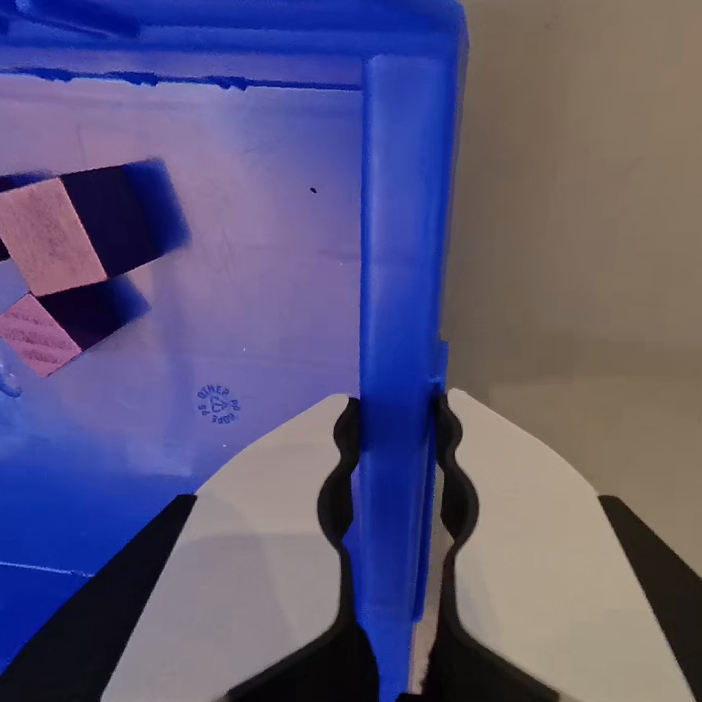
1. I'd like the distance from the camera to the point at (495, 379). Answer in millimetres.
170 millimetres, roughly.
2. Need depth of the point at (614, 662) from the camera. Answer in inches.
It's about 2 inches away.
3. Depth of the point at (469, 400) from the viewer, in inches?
Approximately 5 inches.
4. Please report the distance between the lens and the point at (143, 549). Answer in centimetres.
The point at (143, 549) sits about 8 centimetres away.
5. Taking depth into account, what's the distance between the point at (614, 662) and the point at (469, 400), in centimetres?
Estimated: 6 centimetres.
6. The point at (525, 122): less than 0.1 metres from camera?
no
